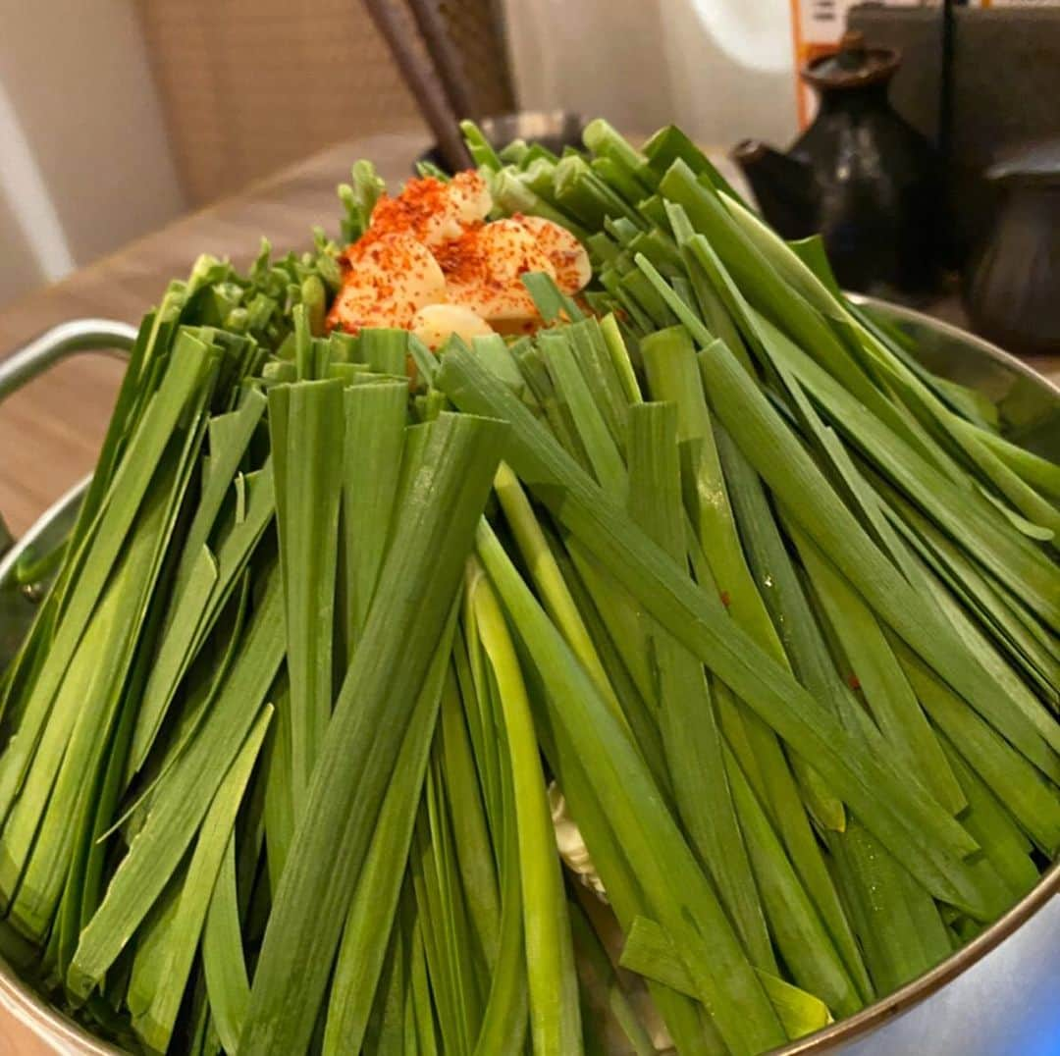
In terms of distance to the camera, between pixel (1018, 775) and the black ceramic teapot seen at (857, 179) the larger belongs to the black ceramic teapot seen at (857, 179).
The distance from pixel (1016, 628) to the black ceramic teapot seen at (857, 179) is 274 mm.
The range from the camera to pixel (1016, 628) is 471 mm.
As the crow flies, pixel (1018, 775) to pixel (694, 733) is 85 mm.
